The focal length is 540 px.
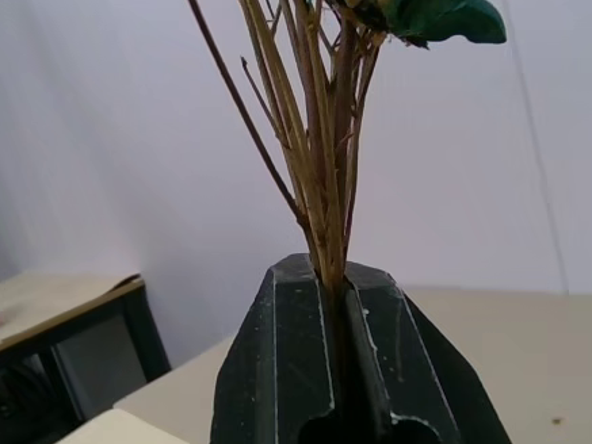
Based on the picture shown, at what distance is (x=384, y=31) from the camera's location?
91 millimetres

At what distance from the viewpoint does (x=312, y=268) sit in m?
0.083

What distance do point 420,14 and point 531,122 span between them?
54.0 cm

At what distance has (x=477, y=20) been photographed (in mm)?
95

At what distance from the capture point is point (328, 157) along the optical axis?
0.082m

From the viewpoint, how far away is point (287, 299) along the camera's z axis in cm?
7.4

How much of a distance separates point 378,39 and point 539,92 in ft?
1.755

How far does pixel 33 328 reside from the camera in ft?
3.179

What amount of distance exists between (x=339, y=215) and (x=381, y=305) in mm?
15

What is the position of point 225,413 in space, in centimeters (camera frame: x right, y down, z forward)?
(-0.8, 2.2, 6.0)

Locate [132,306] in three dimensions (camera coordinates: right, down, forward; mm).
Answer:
(-350, 181, 1131)

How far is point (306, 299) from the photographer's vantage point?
7.4 cm

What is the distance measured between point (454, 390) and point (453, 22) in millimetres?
64

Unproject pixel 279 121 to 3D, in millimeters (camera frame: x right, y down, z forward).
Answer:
(-3, -16, 85)

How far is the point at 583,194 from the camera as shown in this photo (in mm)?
564

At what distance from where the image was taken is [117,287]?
3.603 ft

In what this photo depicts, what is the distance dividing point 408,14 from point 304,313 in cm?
5.5

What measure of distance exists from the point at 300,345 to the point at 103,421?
2.296 ft
